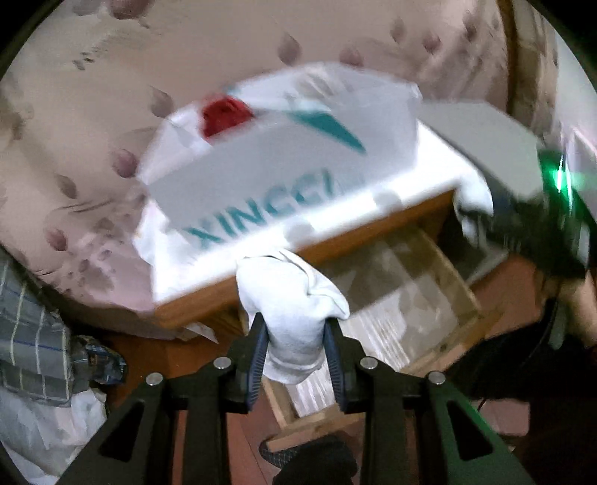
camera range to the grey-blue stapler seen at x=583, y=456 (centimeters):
Not in this picture.
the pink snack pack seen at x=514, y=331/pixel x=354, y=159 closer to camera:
Not in this picture.
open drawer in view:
Yep.
